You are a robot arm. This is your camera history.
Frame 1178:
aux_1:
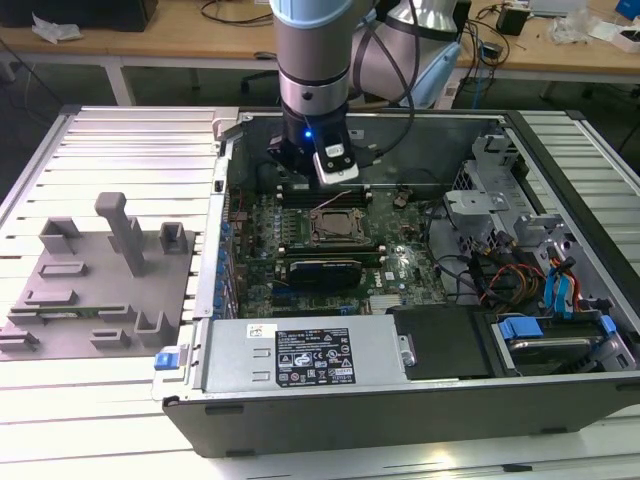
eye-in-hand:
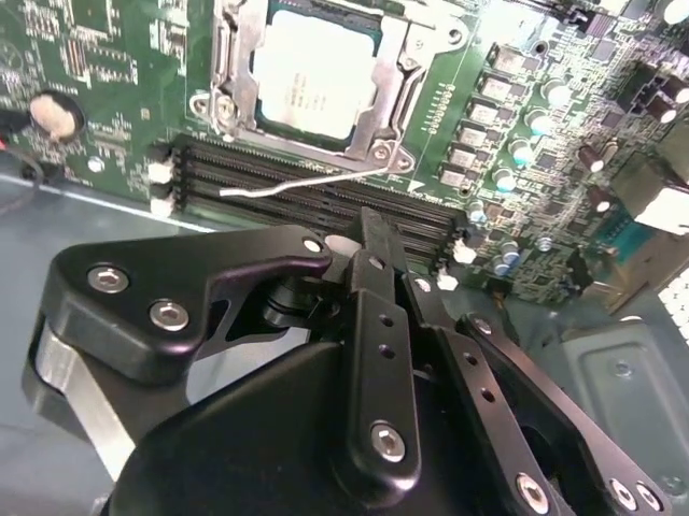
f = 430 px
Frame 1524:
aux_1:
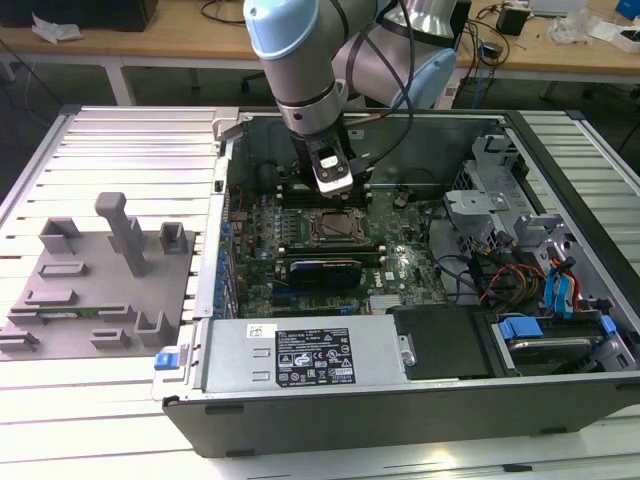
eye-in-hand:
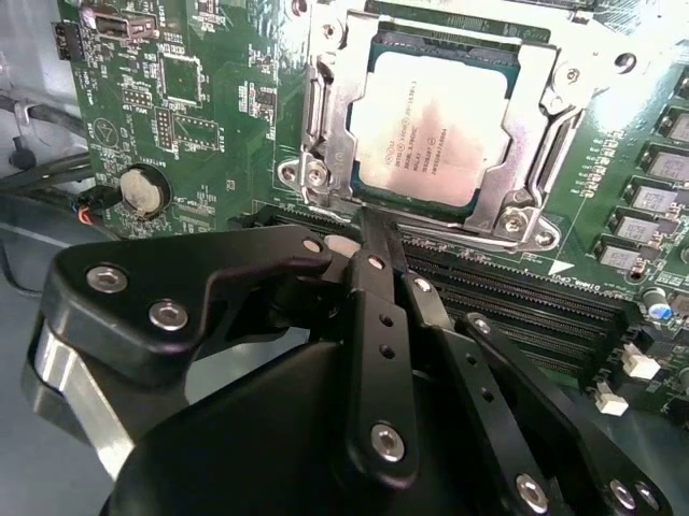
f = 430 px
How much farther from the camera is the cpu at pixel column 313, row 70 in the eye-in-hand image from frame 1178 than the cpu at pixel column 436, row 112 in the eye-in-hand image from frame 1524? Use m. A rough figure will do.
0.04 m
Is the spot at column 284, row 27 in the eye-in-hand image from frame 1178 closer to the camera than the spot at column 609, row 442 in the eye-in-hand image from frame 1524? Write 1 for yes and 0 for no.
0
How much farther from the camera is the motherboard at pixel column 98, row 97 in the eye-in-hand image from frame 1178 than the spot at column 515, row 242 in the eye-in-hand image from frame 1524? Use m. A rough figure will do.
0.05 m
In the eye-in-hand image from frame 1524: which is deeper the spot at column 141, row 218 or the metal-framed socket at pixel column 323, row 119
the spot at column 141, row 218
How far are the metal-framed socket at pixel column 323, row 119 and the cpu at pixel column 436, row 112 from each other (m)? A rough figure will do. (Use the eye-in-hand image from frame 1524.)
0.04 m
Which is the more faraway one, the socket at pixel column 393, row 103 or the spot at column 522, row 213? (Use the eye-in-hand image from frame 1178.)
the spot at column 522, row 213
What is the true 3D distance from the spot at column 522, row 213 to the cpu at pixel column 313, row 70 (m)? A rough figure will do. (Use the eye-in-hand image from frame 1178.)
0.12 m
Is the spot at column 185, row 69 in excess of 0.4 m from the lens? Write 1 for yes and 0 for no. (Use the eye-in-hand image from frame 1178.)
0
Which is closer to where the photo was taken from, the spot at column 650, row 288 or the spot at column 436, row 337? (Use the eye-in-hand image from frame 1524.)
the spot at column 436, row 337
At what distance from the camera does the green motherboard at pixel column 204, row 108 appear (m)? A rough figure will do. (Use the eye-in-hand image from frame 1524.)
0.16 m
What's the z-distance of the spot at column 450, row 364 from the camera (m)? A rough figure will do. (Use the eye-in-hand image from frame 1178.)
0.09 m
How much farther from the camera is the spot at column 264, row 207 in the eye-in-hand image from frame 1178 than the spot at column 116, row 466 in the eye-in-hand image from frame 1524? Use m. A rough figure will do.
0.16 m
